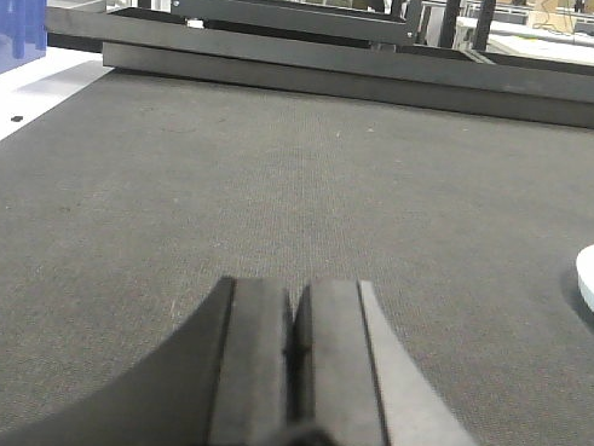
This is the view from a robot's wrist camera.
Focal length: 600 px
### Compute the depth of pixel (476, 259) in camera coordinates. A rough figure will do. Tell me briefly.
About 19 inches.

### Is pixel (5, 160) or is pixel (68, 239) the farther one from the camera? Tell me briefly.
Pixel (5, 160) is more distant.

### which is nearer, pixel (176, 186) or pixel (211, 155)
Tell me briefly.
Pixel (176, 186) is closer to the camera.

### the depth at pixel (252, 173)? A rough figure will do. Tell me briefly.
Close to 24 inches.

